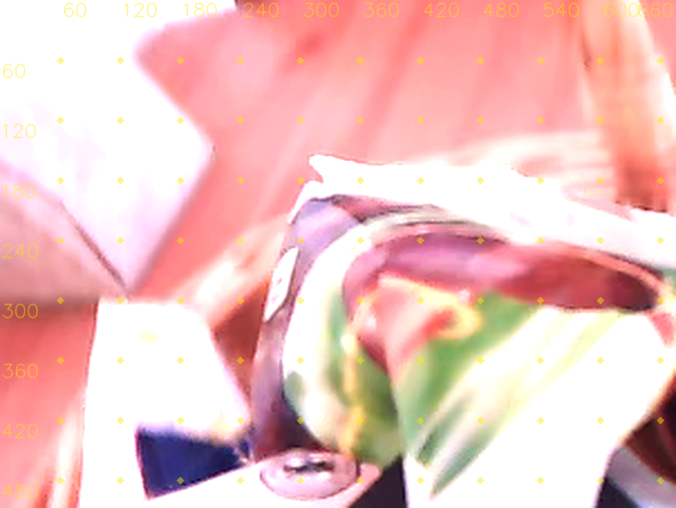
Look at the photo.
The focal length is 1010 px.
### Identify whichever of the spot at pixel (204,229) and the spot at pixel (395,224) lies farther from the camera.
the spot at pixel (204,229)

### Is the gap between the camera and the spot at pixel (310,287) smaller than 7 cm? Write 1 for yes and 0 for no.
0

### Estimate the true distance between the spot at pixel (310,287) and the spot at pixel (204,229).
36.1 cm

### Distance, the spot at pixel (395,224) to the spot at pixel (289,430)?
3.2 cm

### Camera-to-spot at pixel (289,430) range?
14.0 cm

